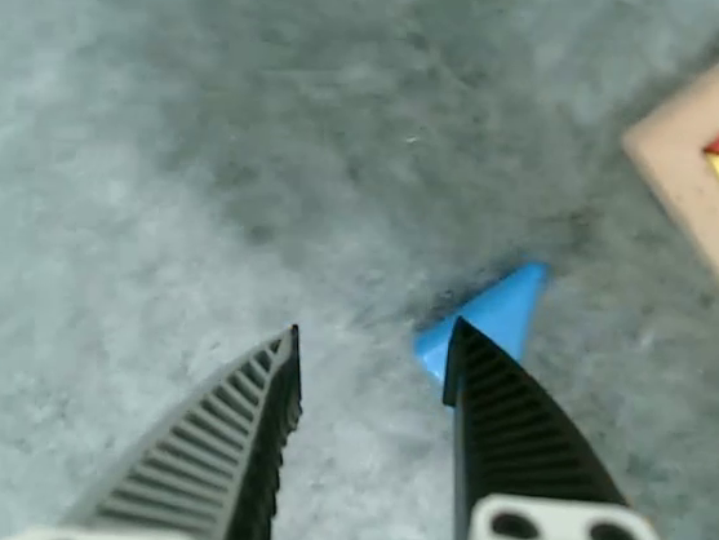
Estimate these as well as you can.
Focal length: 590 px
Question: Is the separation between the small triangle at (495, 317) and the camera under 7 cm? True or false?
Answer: False.

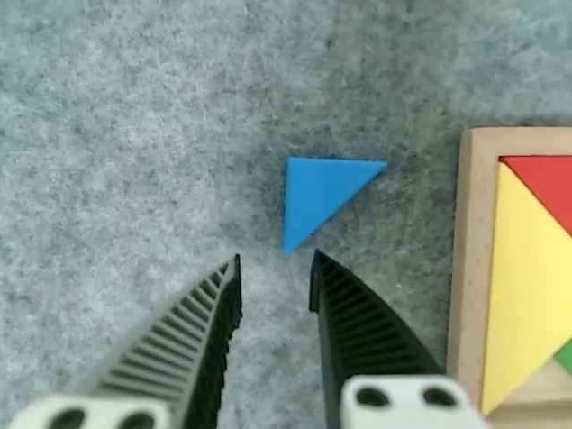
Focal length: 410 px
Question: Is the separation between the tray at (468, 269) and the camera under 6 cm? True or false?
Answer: False.

